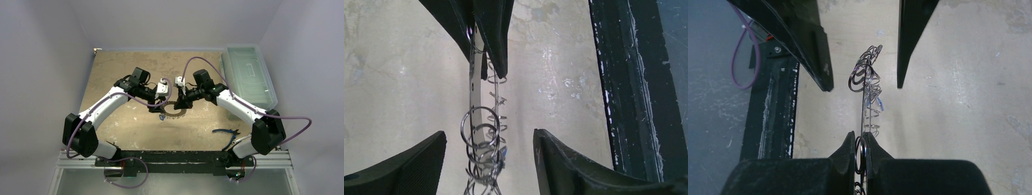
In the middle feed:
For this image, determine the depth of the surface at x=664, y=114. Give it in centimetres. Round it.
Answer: 34
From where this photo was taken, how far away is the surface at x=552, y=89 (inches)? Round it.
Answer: 13
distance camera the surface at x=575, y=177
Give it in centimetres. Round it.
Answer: 8
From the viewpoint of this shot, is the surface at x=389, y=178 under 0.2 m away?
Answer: yes
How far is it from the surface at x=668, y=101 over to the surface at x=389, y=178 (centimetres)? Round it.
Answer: 39
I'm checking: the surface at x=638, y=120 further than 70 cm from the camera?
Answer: no
